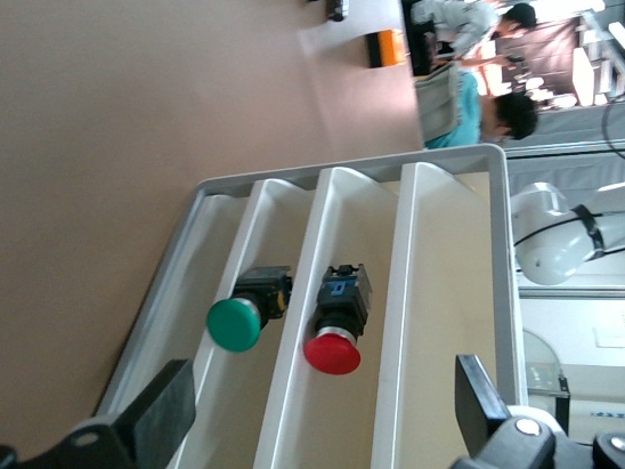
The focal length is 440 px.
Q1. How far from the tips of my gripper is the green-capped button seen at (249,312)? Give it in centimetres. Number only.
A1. 14.1

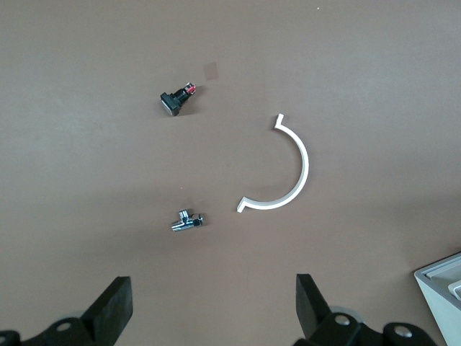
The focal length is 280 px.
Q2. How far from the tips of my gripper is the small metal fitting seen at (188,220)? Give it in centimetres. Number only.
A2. 37.6

